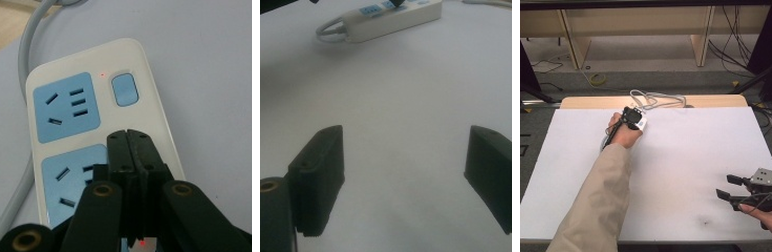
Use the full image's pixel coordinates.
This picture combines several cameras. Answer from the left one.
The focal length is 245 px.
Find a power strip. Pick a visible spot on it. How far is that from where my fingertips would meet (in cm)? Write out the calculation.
Where the fingertips would meet: at (127, 150), depth ≈ 11.4 cm
Power strip: at (93, 111), depth ≈ 12.7 cm
Forward = object depth − fingertip depth = 12.7 − 11.4 = 1.3 cm
Right of the fingertips ≈ -1.6 cm
Down from the fingertips ≈ -1.9 cm
Distance = √(forward² + right² + down²) = √(1.3² + (-1.6)² + (-1.9)²) = 2.8 cm
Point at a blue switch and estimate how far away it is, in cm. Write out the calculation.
Position in the image: (124, 88)
Edge pixels: (113, 92), (135, 86)
Size in the image = √((135 − 113)² + (92 − 86)²) = 23 px
Actual size ≈ 1.2 cm
Distance from the camera = focal length × actual size / size in the image = 245 × 1.2 / 23 = 12.8 cm
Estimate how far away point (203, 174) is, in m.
0.13
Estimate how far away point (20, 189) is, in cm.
15.0
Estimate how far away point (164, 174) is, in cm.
7.6
